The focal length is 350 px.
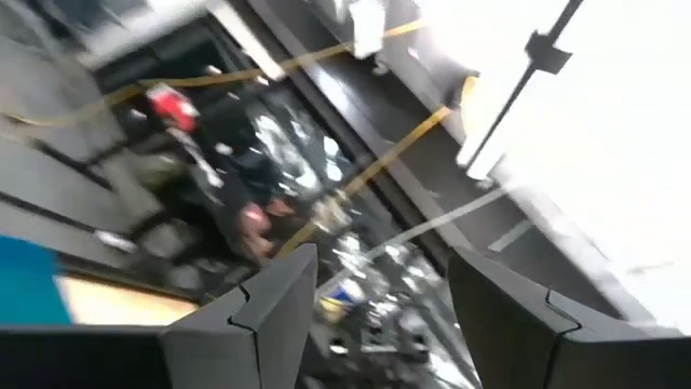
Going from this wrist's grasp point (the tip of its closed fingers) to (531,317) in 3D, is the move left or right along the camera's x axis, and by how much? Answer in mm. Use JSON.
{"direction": "right", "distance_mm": 24}

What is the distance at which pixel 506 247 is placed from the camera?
3.471 m

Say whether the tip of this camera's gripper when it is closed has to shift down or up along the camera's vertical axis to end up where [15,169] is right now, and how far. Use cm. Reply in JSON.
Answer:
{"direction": "up", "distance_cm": 18.7}

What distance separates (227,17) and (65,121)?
8.471 ft

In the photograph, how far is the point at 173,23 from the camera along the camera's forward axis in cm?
464.6

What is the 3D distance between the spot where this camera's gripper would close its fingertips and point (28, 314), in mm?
372

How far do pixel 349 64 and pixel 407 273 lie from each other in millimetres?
2606

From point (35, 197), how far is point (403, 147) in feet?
10.338

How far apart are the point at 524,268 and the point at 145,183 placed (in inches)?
150.39

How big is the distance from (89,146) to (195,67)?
1912 mm

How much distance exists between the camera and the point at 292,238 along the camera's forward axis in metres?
3.191

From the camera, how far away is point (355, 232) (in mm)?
3719

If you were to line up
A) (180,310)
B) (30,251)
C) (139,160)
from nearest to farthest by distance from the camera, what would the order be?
(30,251), (180,310), (139,160)

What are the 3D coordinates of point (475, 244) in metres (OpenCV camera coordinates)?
(1.292, 0.475, 3.551)

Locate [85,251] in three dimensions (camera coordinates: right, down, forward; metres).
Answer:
(-1.633, 0.330, 2.146)

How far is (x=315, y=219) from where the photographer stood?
373.3 cm

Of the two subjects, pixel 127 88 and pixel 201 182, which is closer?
pixel 201 182

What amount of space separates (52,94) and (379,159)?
3.123m

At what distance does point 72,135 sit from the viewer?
9.699 feet

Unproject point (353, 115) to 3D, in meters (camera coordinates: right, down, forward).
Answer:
(0.056, -0.969, 4.087)

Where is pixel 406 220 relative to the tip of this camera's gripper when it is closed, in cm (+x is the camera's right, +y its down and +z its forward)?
(60.8, 22.6, 363.6)

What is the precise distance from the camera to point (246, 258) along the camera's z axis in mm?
2172

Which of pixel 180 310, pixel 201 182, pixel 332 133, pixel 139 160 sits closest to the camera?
pixel 180 310

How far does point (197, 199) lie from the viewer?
260.5 cm

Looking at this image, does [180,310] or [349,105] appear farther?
[349,105]

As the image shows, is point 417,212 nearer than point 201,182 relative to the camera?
No

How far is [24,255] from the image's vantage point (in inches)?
12.54
